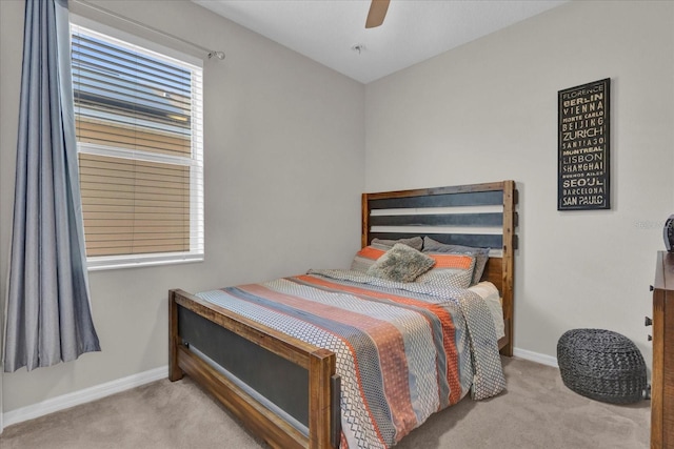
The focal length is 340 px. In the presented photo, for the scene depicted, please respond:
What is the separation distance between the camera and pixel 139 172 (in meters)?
2.31

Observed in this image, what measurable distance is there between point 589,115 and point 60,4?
3.38 meters

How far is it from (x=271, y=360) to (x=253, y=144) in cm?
191

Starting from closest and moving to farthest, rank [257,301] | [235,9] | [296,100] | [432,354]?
[432,354] < [257,301] < [235,9] < [296,100]

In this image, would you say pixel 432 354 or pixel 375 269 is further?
pixel 375 269

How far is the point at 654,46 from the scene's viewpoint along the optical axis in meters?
2.17

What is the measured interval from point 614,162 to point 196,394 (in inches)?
124

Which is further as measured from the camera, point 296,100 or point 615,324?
point 296,100

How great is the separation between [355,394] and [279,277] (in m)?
1.86

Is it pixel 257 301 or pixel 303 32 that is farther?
pixel 303 32

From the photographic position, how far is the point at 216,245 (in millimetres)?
2672

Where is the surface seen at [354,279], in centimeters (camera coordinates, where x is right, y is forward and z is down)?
(14, 273, 44)

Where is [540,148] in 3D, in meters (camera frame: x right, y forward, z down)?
(1.57, 2.62, -0.58)

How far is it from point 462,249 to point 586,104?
136 centimetres

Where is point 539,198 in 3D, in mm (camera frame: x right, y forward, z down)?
(1570, 2641, -204)

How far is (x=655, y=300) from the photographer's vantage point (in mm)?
941

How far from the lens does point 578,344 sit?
7.02 ft

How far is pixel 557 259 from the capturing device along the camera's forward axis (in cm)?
257

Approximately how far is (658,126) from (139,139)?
3.38 m

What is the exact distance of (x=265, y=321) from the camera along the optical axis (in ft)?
5.57

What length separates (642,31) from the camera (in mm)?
2205

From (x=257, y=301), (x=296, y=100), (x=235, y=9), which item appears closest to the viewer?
(x=257, y=301)

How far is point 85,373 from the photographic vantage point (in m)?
2.10
